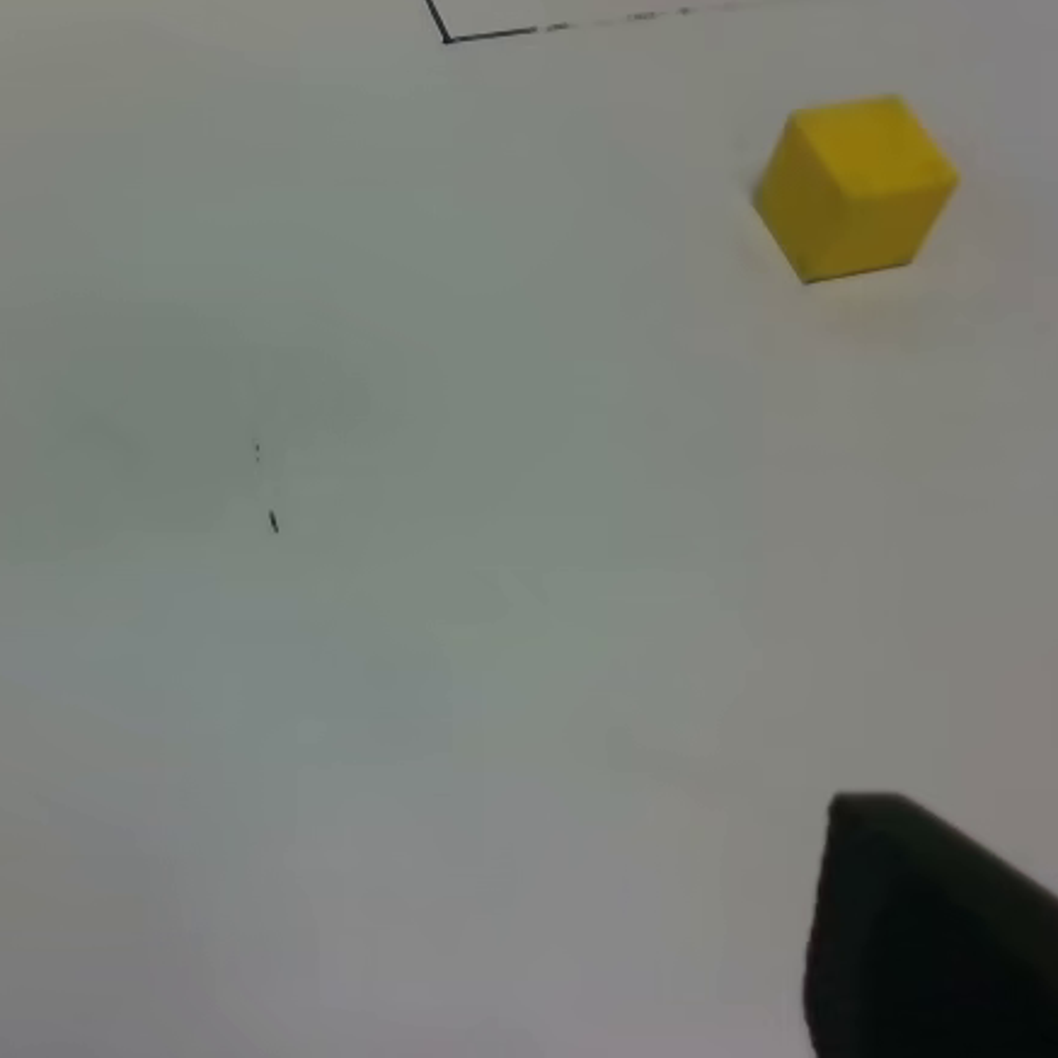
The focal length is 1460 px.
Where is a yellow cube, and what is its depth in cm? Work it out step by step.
Position in the image: (855, 187)
Opposite edges: (756, 205), (953, 168)
Apparent span = sqrt((953 - 756)^2 + (205 - 168)^2) = 200 px
Actual span ≈ 6.0 cm
Distance = focal length * actual span / apparent span = 1460 * 6.0 / 200 = 43.8 cm
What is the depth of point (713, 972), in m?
0.344
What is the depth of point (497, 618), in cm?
39.5
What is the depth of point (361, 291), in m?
0.460
